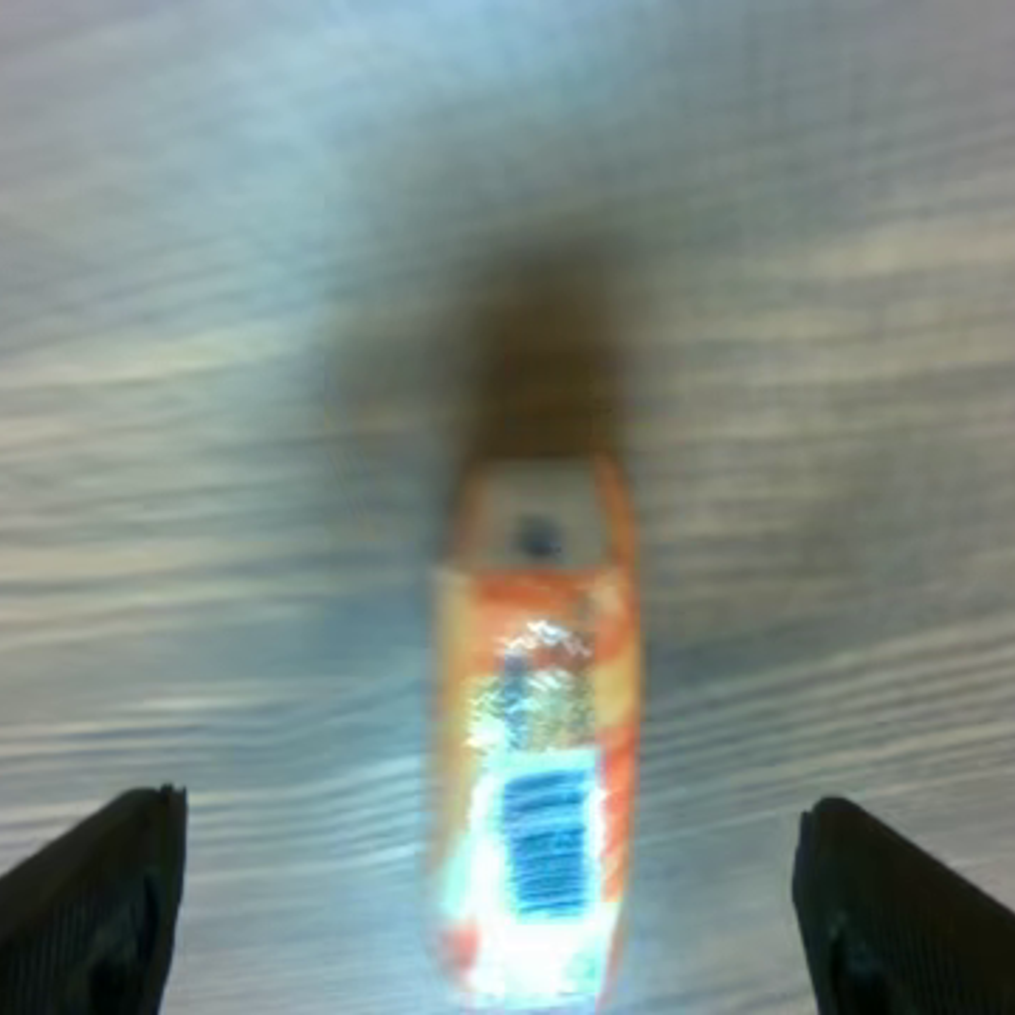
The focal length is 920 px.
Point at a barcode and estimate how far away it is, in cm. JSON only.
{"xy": [545, 799], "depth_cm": 12.4}
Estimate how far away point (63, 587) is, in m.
0.170
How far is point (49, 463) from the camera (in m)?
0.162
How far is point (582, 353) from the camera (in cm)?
15.7
